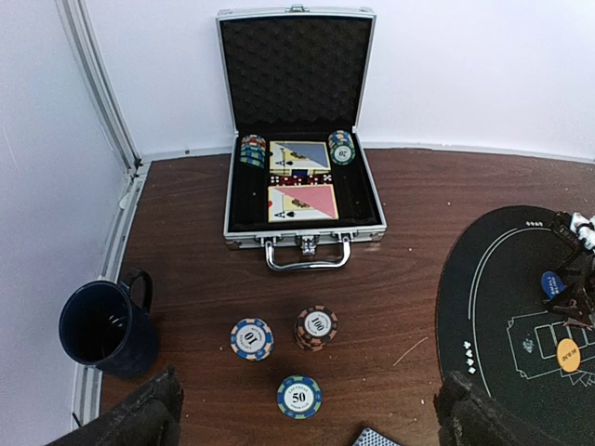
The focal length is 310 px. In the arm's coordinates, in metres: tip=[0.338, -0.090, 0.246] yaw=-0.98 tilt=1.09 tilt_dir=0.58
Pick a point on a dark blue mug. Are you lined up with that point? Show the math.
Dark blue mug: at (108, 334)
Where the gripper would land if lowered straight down: (299, 426)
Gap right in the image ≈ -0.232 m
Gap up in the image ≈ 0.078 m
Image right, in the arm's axes = (cos(yaw), sin(yaw)) = (cos(-0.98), sin(-0.98)) = (0.557, -0.830)
Image up, in the arm's axes = (-sin(yaw), cos(yaw)) = (0.830, 0.557)
Move = gap right × image right + gap up × image up = -0.232 × (0.557, -0.830) + 0.078 × (0.830, 0.557) = (-0.064, 0.236) m
Goal = tip + move = (0.338, -0.090) + (-0.064, 0.236) = (0.274, 0.146) m
Length of the move = √((-0.064)² + 0.236²) = 0.245 m
Lined up (within 0.02 m)? 0.245 ≥ 0.02, so no
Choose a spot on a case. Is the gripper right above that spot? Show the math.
Case: at (296, 59)
Where the gripper would land if lowered straight down: (299, 426)
Gap right in the image ≈ -0.017 m
Gap up in the image ≈ 0.411 m
Image right, in the arm's axes = (cos(yaw), sin(yaw)) = (cos(-0.98), sin(-0.98)) = (0.557, -0.830)
Image up, in the arm's axes = (-sin(yaw), cos(yaw)) = (0.830, 0.557)
Move = gap right × image right + gap up × image up = -0.017 × (0.557, -0.830) + 0.411 × (0.830, 0.557) = (0.332, 0.243) m
Goal = tip + move = (0.338, -0.090) + (0.332, 0.243) = (0.670, 0.153) m
Length of the move = √(0.332² + 0.243²) = 0.411 m
Lined up (within 0.02 m)? 0.411 ≥ 0.02, so no
